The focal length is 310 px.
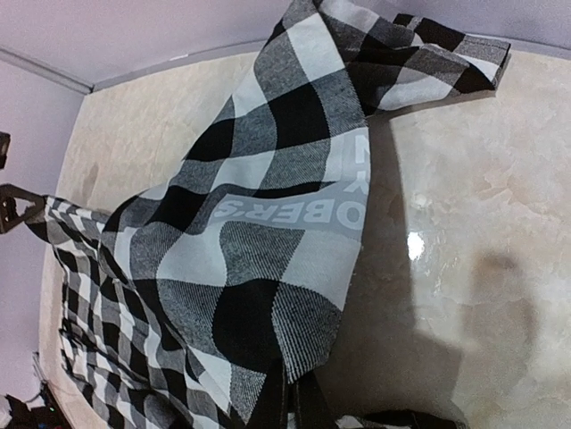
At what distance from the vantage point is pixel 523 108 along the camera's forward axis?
0.534 feet

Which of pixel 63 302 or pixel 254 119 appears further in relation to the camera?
pixel 63 302

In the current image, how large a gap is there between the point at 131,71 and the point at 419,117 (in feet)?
1.648

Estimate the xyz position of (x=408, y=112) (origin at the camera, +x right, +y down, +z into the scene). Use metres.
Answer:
(0.091, -0.076, 0.208)

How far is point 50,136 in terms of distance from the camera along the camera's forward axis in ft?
1.833

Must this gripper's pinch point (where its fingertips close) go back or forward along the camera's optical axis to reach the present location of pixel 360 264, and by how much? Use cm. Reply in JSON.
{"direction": "forward", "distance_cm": 11.5}

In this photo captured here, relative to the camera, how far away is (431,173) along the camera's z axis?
193 mm

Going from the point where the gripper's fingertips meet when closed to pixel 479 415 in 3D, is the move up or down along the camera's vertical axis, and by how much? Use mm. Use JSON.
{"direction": "down", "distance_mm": 82}

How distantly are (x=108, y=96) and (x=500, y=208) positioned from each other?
628mm

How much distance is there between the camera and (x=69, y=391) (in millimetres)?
434

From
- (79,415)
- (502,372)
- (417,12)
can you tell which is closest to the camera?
(502,372)

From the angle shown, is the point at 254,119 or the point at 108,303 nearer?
the point at 254,119

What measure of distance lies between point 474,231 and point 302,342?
147 mm

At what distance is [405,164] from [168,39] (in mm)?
354

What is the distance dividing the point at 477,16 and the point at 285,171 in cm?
20.2

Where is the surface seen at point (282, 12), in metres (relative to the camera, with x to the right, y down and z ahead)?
(-0.005, -0.199, 0.259)

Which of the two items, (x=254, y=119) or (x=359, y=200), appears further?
(x=254, y=119)

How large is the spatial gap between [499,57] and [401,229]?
0.509 feet

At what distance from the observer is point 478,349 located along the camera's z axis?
157 mm

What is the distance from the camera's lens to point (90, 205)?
17.44 inches

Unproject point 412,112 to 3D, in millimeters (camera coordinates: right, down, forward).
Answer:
(94, -75, 206)

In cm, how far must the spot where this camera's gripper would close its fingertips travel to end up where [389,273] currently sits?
12.5

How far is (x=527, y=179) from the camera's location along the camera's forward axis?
6.19 inches

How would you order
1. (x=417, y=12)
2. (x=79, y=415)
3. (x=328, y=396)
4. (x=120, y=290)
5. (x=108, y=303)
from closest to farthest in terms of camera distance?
(x=328, y=396) < (x=417, y=12) < (x=120, y=290) < (x=108, y=303) < (x=79, y=415)

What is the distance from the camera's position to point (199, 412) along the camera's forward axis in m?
0.243

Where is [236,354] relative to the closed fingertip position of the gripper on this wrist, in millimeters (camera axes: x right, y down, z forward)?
(-19, -2, 8)

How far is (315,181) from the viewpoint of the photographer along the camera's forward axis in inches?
6.85
